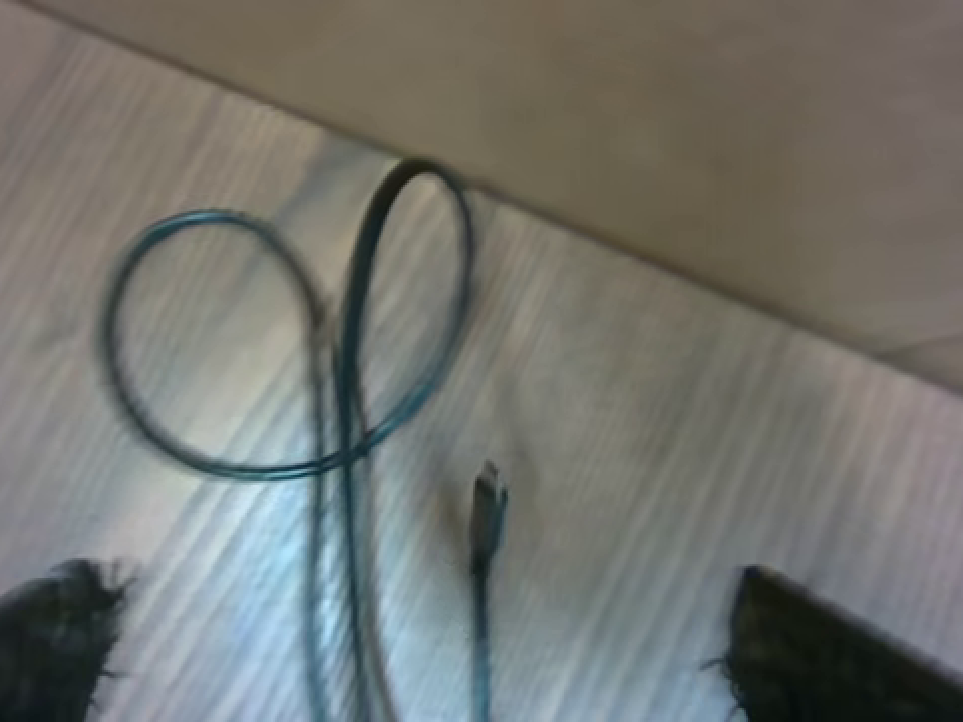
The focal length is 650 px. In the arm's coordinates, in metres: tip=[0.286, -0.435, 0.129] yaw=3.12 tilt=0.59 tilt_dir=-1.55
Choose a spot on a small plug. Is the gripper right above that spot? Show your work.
Small plug: at (490, 490)
Going straight down, the gripper lands at: (441, 519)
Offset right in the image ≈ 0.017 m
Offset up in the image ≈ 0.010 m
Image right, in the arm's axes = (cos(yaw), sin(yaw)) = (cos(3.12), sin(3.12)) = (-1.000, 0.022)
Image up, in the arm's axes = (-sin(yaw), cos(yaw)) = (-0.022, -1.000)
Move = offset right × image right + offset up × image up = 0.017 × (-1.000, 0.022) + 0.010 × (-0.022, -1.000) = (-0.017, -0.010) m
New position = tip + move = (0.286, -0.435) + (-0.017, -0.010) = (0.269, -0.445) m
Distance to move = √((-0.017)² + (-0.010)²) = 0.01972 m
Lined up (within 0.02 m)? 0.01972 < 0.02, so yes
